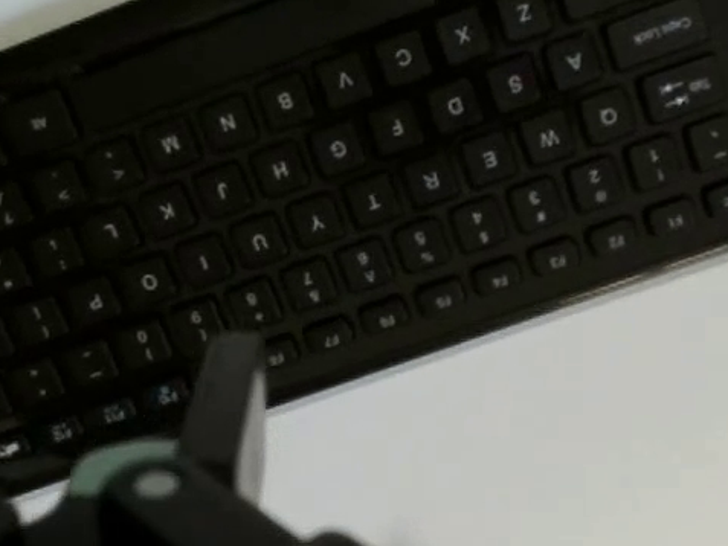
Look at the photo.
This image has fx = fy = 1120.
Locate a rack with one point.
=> not found
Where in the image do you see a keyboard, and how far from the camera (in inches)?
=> (277,150), 13.5 in
